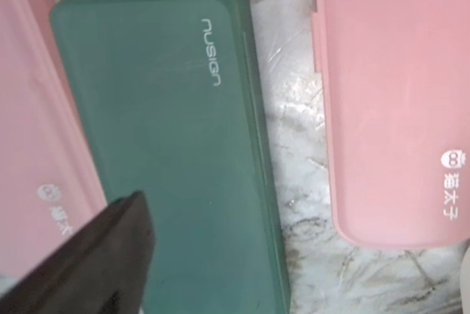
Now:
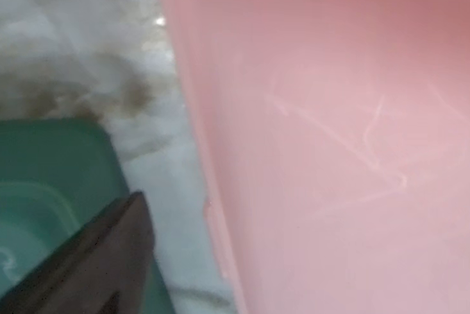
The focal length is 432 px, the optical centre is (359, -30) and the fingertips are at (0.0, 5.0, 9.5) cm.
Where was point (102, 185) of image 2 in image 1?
[245, 11]
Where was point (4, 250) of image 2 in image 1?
[207, 20]
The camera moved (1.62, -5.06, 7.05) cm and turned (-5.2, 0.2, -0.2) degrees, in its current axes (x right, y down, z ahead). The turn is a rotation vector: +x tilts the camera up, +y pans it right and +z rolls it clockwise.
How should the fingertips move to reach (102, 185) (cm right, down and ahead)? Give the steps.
Match in image 1: (245, 11)
Lens distortion: small
Corrected for the turn = (245, 11) rotated by (5.2, -0.2, 0.2) degrees = (244, -29)
Disparity in y = -29 - 185 = -214 px
Pixels from centre = -29 - (-30) = 1 px
Depth = (focal length · move down - pixels from centre · move ahead) / disparity = (432 · (-5.06) - 1 · 7.05) / (-214) = (-2185.92 - 7.05) / (-214) = -2192.97 / (-214) = 10.2 cm
Right of the camera ≈ -6.0 cm
Down from the camera ≈ 4.8 cm
Offset = (right, down, depth) - fingertips = (-6.0, 4.8, 10.2) - (0.0, 5.0, 9.5) = (-6.0, -0.2, 0.7) cm
Between the fingers? no
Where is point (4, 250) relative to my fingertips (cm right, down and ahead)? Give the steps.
Match in image 1: (207, 20)
Lens distortion: small
Corrected for the turn = (207, 20) rotated by (5.2, -0.2, 0.2) degrees = (206, -20)
Disparity in y = -20 - 250 = -270 px
Pixels from centre = -20 - (-30) = 10 px
Depth = (focal length · move down - pixels from centre · move ahead) / disparity = (432 · (-5.06) - 10 · 7.05) / (-270) = (-2185.92 - 70.5) / (-270) = -2256.42 / (-270) = 8.4 cm
Right of the camera ≈ -6.9 cm
Down from the camera ≈ 5.1 cm
Offset = (right, down, depth) - fingertips = (-6.9, 5.1, 8.4) - (0.0, 5.0, 9.5) = (-6.9, 0.1, -1.1) cm
Between the fingers? no
